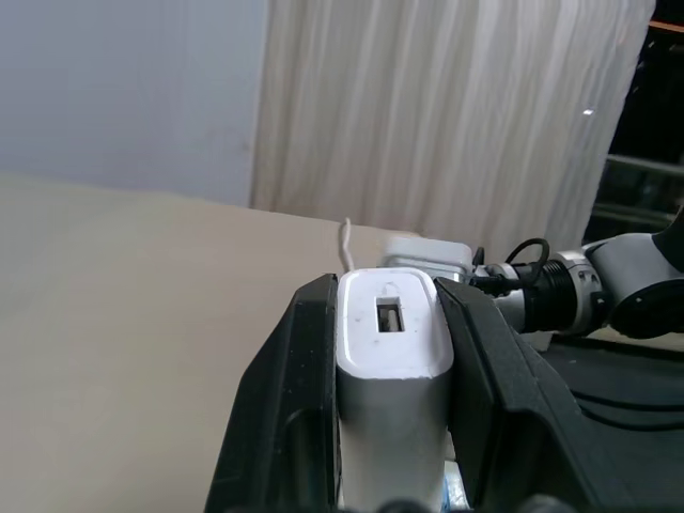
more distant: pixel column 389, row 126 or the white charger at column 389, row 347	pixel column 389, row 126
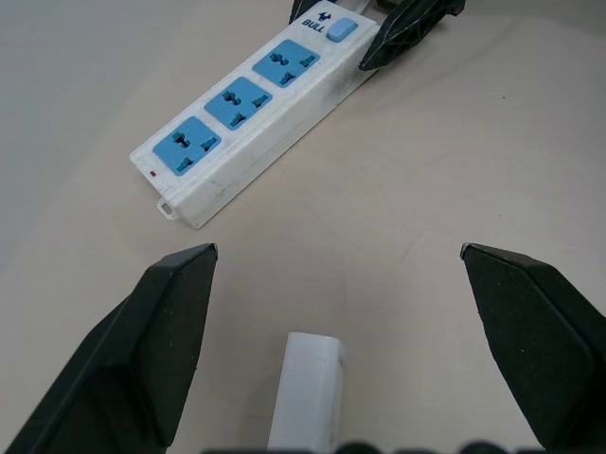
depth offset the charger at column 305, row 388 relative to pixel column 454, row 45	-11 cm
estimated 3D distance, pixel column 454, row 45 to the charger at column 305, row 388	23 cm
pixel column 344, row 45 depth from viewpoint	23 cm
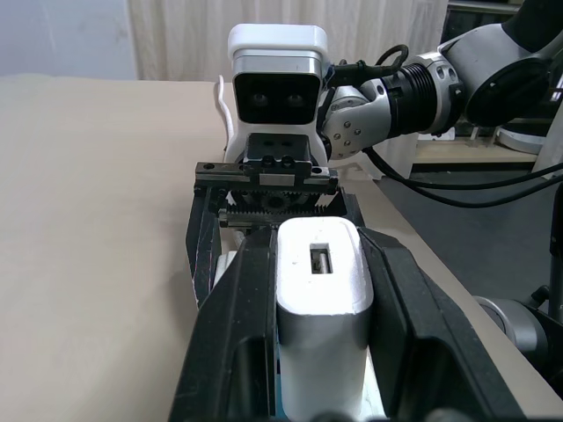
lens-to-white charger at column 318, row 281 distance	8 cm
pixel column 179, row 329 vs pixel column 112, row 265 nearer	pixel column 179, row 329
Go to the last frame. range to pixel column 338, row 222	10 cm
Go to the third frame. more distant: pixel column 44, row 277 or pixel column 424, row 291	pixel column 44, row 277
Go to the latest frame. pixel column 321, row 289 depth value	8 cm
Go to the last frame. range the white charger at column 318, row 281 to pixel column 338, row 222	2 cm
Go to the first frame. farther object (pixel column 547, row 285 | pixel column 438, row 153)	pixel column 438, row 153
